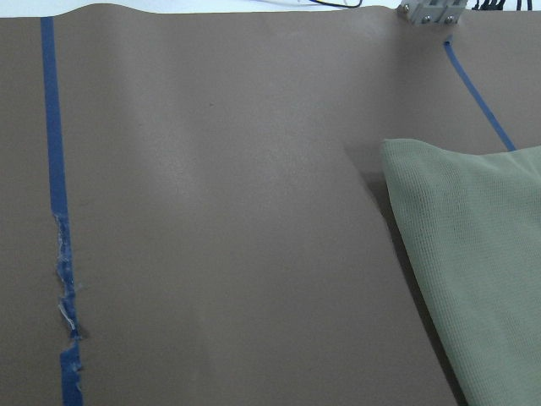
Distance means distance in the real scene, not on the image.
Measured point to point, pixel x=305, y=346 and pixel x=426, y=293 are 10 cm apart.
Pixel x=426, y=293 has a depth from the camera of 28 cm.
When pixel x=131, y=343 and pixel x=392, y=251 are compared by camera distance, the farther is pixel x=392, y=251.
In camera coordinates, pixel x=237, y=100 has a depth of 34 cm.
Judging by eye, pixel x=84, y=133 is 30 cm from the camera.
